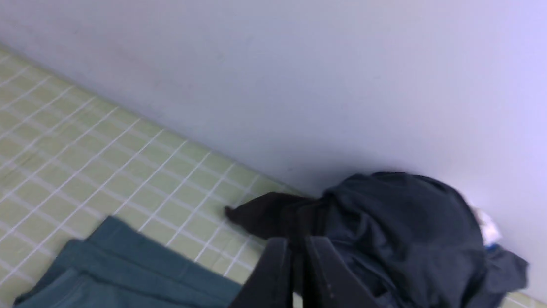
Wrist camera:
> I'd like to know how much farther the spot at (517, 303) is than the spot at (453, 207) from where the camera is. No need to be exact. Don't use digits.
Five inches
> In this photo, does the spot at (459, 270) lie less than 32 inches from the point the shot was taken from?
Yes
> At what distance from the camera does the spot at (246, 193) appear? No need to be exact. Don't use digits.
Thirty inches
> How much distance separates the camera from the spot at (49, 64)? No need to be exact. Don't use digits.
Thirty-four inches
